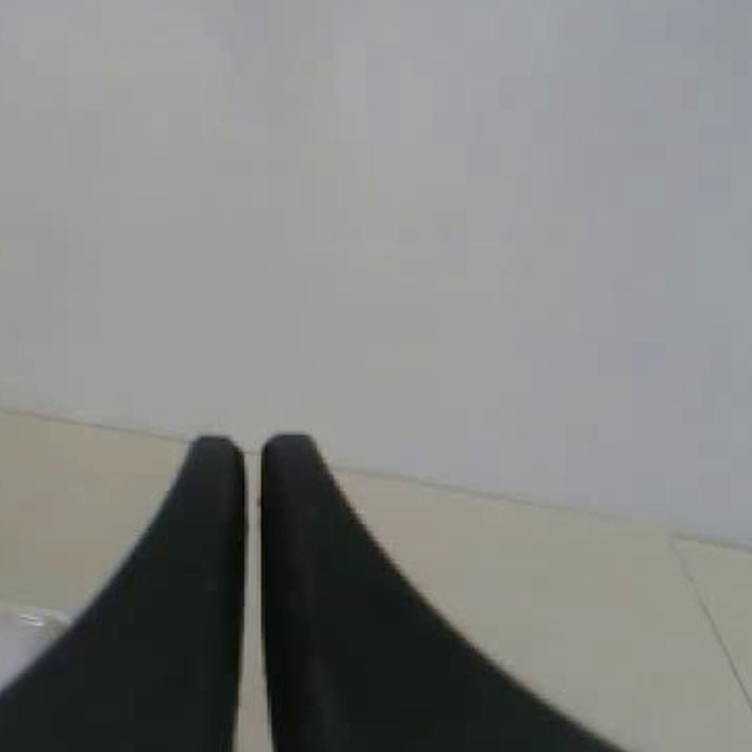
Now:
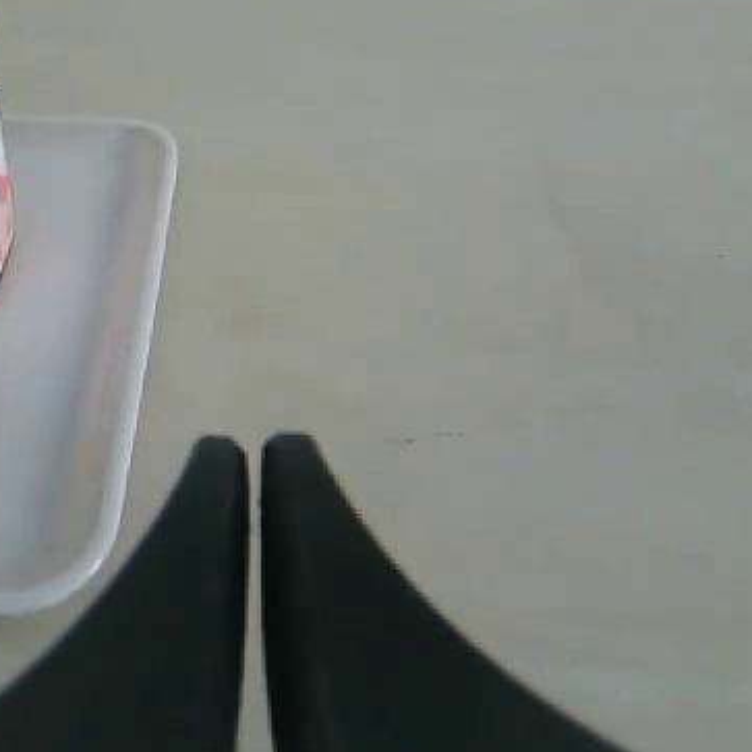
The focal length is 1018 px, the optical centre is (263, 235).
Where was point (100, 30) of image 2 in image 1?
[40, 497]
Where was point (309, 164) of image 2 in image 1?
hidden
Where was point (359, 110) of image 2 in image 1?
hidden
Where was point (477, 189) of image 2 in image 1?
hidden
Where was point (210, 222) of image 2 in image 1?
hidden
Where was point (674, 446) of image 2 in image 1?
out of view
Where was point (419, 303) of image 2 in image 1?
out of view
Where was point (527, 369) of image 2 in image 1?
out of view
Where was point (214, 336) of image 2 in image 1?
out of view
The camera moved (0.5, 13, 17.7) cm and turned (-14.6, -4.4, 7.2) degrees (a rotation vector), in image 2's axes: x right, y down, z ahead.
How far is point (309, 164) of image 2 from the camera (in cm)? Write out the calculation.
Same point in image 1: hidden, so can't triangulate
Estimated depth ≈ 48.7 cm
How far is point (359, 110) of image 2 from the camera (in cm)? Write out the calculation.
Same point in image 1: hidden, so can't triangulate
Estimated depth ≈ 52.8 cm
